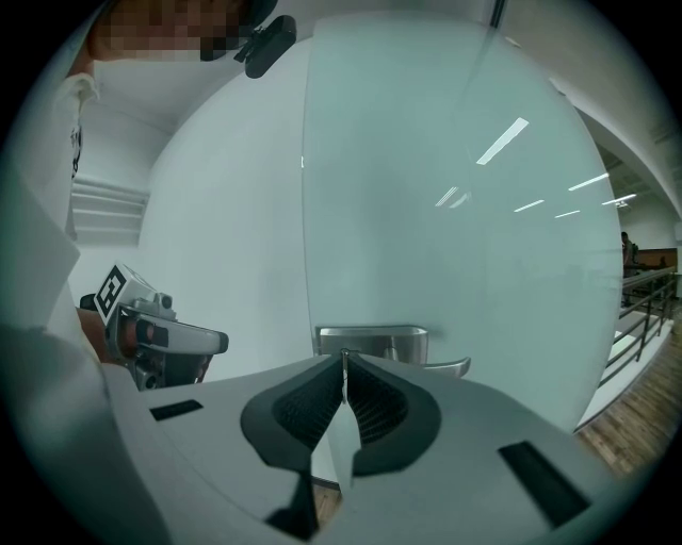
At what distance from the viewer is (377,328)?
23.5 centimetres

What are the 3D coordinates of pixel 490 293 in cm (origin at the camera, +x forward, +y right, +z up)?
(20.9, 24.3, -3.3)

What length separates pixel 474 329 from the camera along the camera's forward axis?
215mm

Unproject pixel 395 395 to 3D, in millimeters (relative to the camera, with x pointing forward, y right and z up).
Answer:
(60, 24, -55)

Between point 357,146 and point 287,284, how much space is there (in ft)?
0.983

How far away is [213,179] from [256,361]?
558 millimetres

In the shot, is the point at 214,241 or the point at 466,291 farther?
the point at 214,241

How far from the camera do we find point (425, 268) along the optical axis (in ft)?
0.756

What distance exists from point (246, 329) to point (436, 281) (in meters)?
0.410

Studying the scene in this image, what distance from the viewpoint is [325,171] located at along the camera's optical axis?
26.3 cm

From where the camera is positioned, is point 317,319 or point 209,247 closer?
point 317,319

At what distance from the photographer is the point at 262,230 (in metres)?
0.330

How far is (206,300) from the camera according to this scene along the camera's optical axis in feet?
1.234

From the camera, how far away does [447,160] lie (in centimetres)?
22.0

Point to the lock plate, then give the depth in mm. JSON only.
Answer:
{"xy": [374, 343], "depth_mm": 228}

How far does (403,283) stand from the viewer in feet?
0.774

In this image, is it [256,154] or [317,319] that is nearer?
[317,319]

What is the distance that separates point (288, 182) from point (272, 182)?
0.048 m
